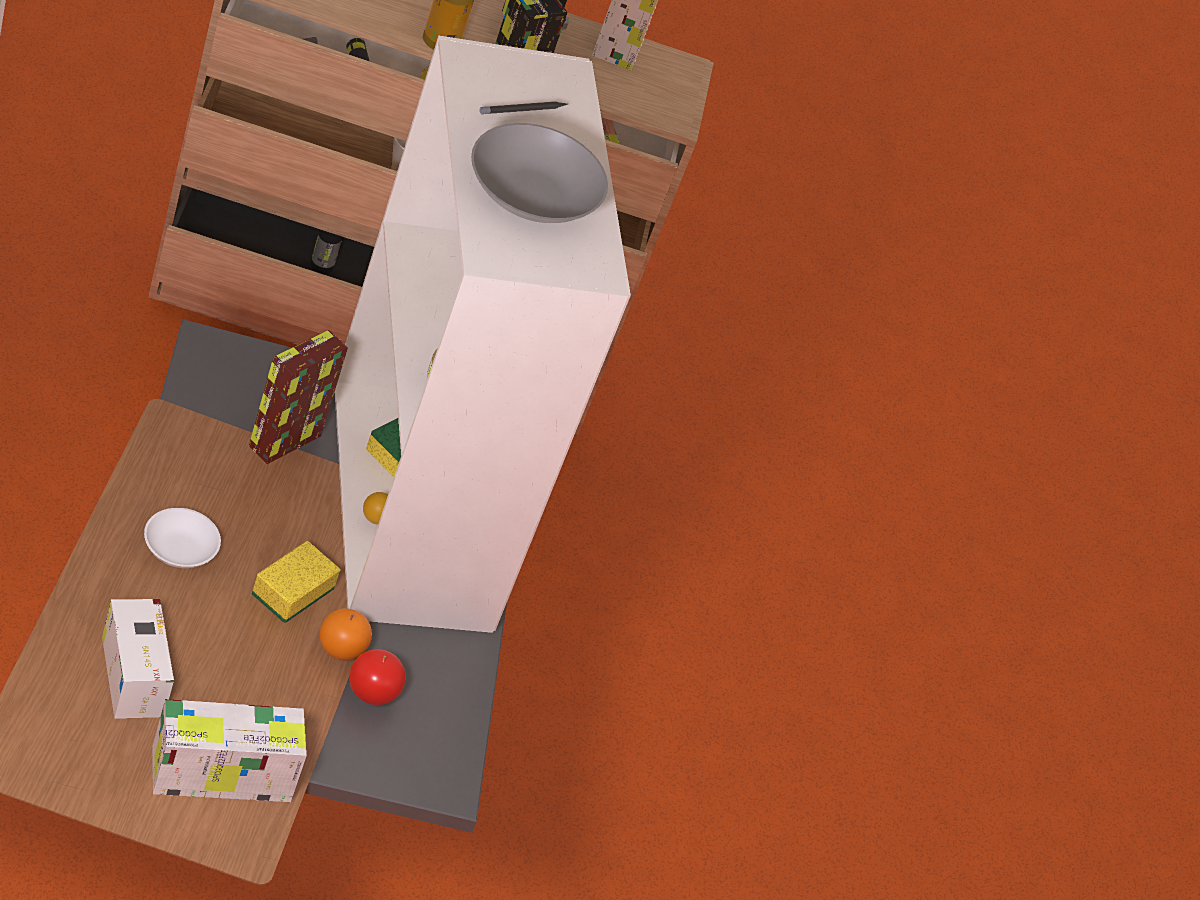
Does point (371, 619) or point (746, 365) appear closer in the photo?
point (371, 619)

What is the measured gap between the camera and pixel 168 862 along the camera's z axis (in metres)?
4.01

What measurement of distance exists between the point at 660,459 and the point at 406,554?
5.377 ft

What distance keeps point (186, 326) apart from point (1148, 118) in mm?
3093

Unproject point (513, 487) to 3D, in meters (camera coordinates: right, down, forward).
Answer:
(-0.105, 0.045, 3.213)

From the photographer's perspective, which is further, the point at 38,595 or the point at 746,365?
the point at 746,365

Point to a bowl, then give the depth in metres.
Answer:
(539, 173), 3.087 metres

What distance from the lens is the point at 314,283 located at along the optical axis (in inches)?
179.21

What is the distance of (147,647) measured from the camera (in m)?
3.15

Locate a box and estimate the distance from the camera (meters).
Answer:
[137,658], 3.140 meters

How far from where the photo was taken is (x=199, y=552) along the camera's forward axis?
3368mm

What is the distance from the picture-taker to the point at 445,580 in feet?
10.93

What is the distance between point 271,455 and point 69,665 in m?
0.44

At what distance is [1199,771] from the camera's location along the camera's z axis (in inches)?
186.33

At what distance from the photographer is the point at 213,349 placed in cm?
362.4

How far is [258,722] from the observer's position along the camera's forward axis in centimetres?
310.0

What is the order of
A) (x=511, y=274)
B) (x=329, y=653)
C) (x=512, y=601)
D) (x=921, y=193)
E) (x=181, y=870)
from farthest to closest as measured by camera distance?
1. (x=921, y=193)
2. (x=512, y=601)
3. (x=181, y=870)
4. (x=329, y=653)
5. (x=511, y=274)

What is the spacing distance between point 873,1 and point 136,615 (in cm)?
335.7

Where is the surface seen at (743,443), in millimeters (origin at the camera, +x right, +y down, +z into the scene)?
(268, -12, 4973)
